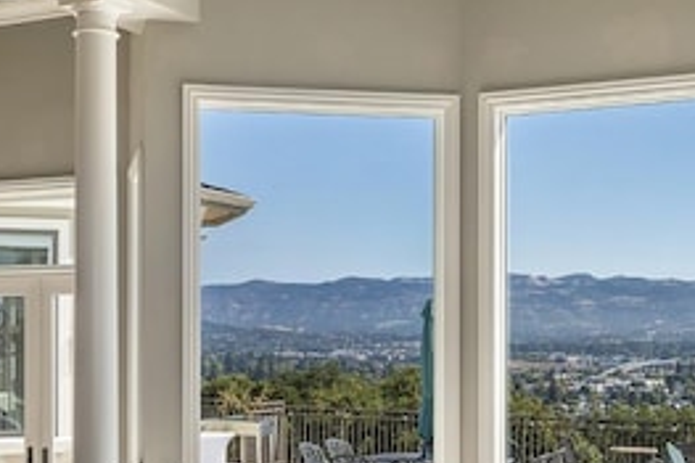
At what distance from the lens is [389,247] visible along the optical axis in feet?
19.4

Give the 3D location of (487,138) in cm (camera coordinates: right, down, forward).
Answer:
(67, -44, 587)

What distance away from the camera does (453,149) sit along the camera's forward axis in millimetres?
5899

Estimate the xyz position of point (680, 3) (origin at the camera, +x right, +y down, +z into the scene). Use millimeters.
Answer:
(1496, -1015, 5574)

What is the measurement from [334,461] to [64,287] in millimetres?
2320

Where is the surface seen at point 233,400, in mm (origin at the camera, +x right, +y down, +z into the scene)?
(-549, 817, 5826)

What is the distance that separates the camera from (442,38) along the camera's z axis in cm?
597

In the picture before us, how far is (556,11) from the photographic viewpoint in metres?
5.81

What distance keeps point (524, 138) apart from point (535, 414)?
1.32m

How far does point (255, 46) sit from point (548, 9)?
139 cm

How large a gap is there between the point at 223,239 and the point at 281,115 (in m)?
0.66

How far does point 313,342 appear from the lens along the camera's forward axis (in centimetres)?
588

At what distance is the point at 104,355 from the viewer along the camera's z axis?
5.26 meters

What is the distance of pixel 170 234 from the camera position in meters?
5.72

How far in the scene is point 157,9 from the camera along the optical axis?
5.54m

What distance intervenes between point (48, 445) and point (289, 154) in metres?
2.65

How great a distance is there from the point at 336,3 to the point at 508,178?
3.84 feet

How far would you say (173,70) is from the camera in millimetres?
5759
